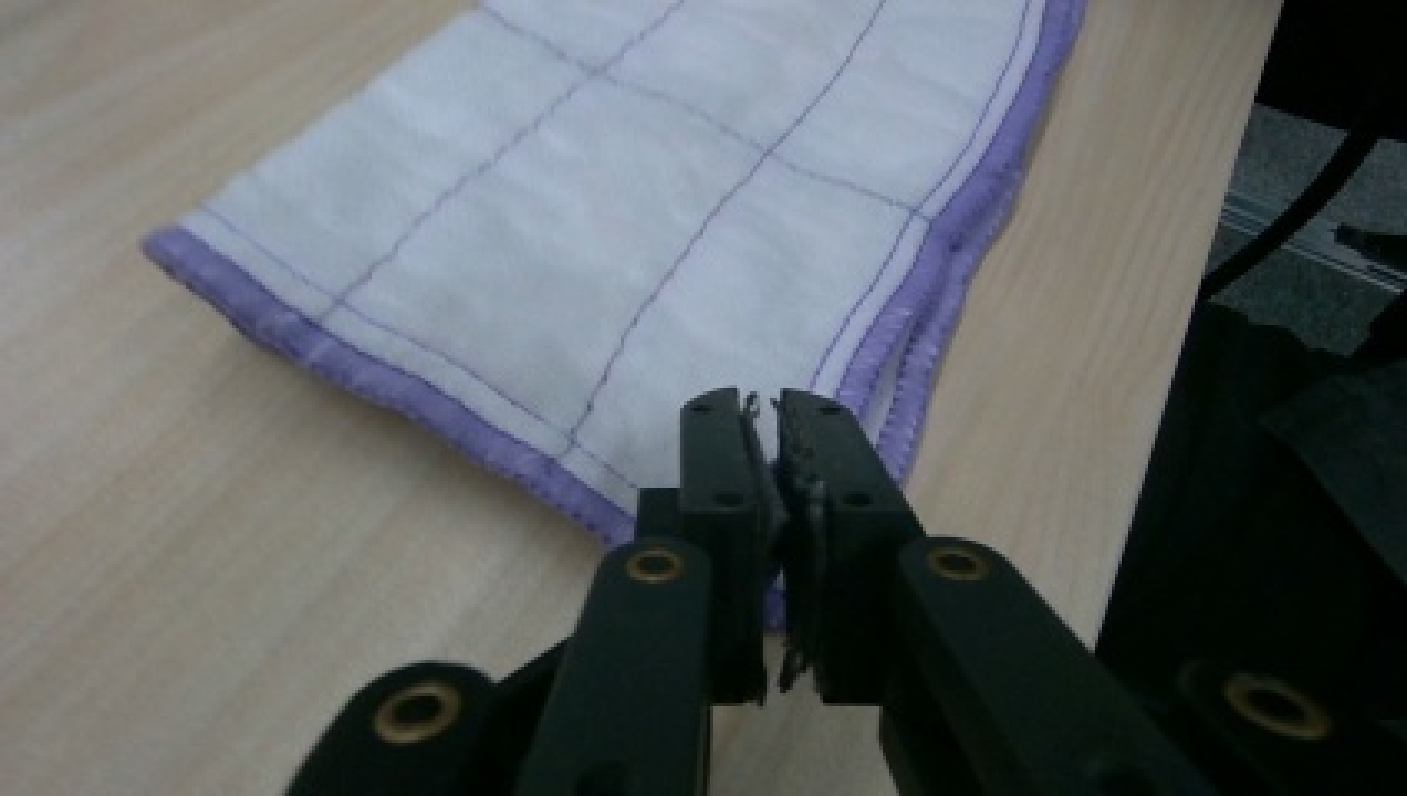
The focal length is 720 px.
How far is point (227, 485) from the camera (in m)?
0.117
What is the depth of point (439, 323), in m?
0.135
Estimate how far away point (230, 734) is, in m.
0.099
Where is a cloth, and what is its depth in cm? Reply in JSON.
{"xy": [648, 203], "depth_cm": 15.8}
